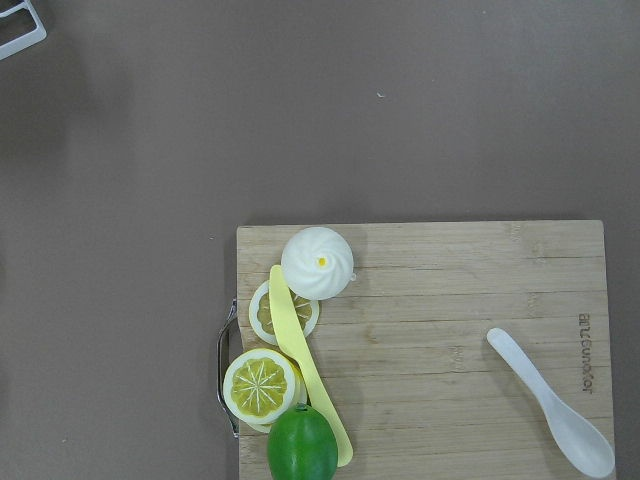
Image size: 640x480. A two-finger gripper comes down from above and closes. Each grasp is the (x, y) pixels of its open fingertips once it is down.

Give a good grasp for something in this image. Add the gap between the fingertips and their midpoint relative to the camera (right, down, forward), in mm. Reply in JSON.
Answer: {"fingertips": [[300, 218], [332, 309]], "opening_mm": 81, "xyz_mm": [-3, 18, 394]}

